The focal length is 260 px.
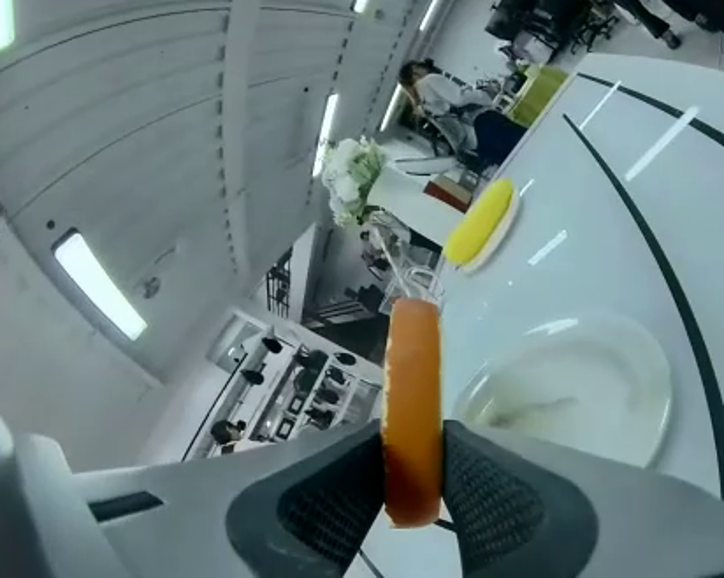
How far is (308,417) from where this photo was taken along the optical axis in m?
2.863

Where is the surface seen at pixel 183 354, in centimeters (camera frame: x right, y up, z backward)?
(-245.2, -85.9, -335.7)

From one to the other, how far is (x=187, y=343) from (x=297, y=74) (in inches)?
143.76

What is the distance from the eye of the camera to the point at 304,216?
16.034ft

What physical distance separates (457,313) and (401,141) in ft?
17.266

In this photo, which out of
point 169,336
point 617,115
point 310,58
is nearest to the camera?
point 617,115

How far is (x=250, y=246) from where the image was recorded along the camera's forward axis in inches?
157.72

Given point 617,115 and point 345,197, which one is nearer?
point 617,115

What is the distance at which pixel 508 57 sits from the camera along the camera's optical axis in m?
3.205

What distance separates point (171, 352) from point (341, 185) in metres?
3.824

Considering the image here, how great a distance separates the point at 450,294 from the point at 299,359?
2981 mm

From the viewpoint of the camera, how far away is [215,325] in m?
3.648

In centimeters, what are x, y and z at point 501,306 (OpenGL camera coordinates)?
(14.5, -1.9, -25.0)

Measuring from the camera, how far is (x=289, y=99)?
2.817 metres

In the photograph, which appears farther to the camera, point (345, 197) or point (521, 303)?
point (345, 197)

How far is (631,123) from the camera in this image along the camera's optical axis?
137mm

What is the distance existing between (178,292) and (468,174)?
19.182 feet

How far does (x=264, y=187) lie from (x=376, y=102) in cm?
283.7

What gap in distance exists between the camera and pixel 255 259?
424.6 cm

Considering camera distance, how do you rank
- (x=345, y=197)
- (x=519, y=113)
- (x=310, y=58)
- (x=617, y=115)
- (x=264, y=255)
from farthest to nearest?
1. (x=264, y=255)
2. (x=310, y=58)
3. (x=519, y=113)
4. (x=345, y=197)
5. (x=617, y=115)

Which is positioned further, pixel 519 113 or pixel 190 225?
pixel 190 225

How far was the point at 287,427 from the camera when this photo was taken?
9.199 ft

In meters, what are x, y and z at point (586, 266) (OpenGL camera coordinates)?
(0.159, 0.017, -0.148)
